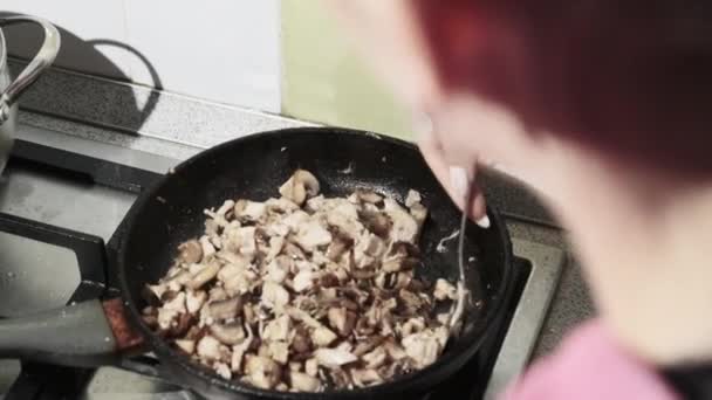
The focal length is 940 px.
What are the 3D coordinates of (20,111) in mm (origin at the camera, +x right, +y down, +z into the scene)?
(-361, -95, 1007)

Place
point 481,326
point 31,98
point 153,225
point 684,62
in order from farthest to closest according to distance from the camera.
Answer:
point 31,98, point 153,225, point 481,326, point 684,62

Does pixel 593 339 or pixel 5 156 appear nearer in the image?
pixel 593 339

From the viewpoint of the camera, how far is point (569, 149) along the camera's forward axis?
0.29 metres

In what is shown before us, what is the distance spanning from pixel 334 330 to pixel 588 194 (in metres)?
0.45

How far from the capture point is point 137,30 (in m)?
0.95

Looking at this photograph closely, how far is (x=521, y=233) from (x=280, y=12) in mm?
306

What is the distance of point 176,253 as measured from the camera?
829 mm

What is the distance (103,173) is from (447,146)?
0.61 m

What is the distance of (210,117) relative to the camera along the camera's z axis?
3.18 ft

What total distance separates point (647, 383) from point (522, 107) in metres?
0.10

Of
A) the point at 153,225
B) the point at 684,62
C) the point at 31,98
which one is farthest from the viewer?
the point at 31,98

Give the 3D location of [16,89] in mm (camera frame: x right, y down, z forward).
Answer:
(-293, -96, 808)

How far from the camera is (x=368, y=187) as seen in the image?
880mm

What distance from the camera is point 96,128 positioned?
100 cm

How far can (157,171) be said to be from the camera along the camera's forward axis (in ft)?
3.01

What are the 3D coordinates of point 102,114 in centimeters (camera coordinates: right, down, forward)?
(-27, -9, 100)

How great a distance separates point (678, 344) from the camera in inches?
11.4

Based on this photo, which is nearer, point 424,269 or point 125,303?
point 125,303

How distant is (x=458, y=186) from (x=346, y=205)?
183 mm

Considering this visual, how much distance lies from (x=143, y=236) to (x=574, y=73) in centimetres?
58

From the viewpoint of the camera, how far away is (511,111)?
29 centimetres

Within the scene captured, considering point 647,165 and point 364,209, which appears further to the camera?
point 364,209
